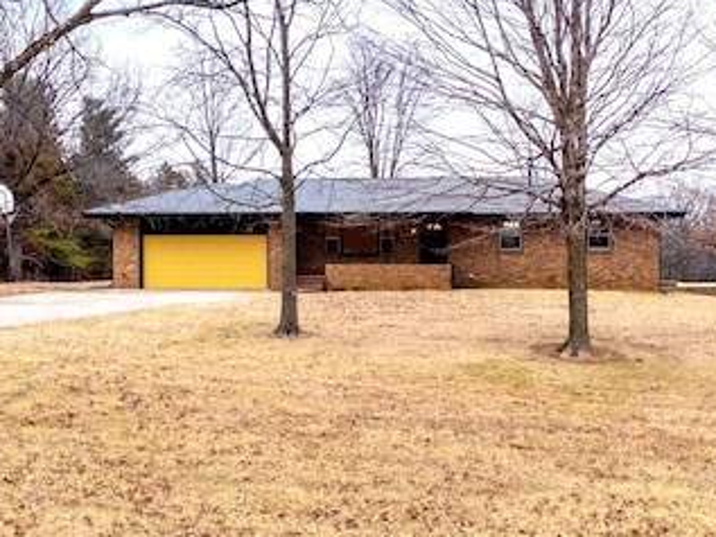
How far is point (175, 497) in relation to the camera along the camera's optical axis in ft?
15.8

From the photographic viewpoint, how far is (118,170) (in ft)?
118

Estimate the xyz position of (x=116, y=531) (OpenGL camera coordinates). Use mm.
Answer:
(-1306, -1426, -4276)

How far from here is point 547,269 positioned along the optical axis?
23.3 metres

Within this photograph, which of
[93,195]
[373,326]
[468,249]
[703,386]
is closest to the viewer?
[703,386]

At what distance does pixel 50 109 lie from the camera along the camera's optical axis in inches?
1161

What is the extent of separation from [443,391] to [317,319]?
6.45m

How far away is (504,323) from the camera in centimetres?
1394

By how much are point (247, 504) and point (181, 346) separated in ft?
20.2

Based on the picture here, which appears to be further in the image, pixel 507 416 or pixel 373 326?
pixel 373 326

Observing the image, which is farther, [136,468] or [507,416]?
[507,416]

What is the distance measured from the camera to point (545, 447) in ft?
20.0

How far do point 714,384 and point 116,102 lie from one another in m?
31.4

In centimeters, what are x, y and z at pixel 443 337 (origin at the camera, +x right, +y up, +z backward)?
(132, -106, -1195)

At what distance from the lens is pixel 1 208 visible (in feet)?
73.8

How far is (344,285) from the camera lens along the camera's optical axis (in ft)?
71.4

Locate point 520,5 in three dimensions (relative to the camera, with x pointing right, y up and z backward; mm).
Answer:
(2078, 3349, -9968)

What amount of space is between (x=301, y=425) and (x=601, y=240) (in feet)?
60.7

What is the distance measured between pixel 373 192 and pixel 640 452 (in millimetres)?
21041

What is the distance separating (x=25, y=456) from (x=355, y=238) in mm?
20223

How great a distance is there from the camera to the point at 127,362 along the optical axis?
9.23 m

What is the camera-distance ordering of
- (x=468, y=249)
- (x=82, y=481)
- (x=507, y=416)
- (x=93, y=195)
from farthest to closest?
1. (x=93, y=195)
2. (x=468, y=249)
3. (x=507, y=416)
4. (x=82, y=481)

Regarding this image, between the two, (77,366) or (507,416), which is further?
(77,366)
